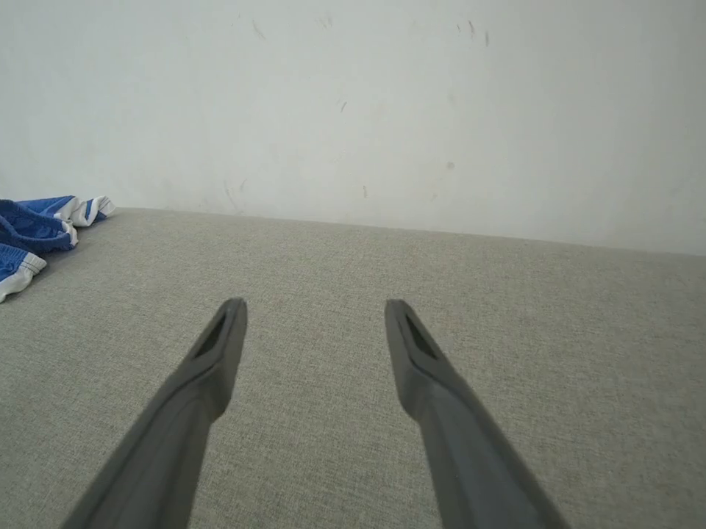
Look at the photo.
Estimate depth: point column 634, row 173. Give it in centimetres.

46.4

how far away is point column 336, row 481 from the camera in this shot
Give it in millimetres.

195

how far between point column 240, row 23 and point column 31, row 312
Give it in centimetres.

44.5

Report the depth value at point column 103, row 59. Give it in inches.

22.6

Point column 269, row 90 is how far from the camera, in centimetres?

52.9

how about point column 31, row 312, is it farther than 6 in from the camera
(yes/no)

yes

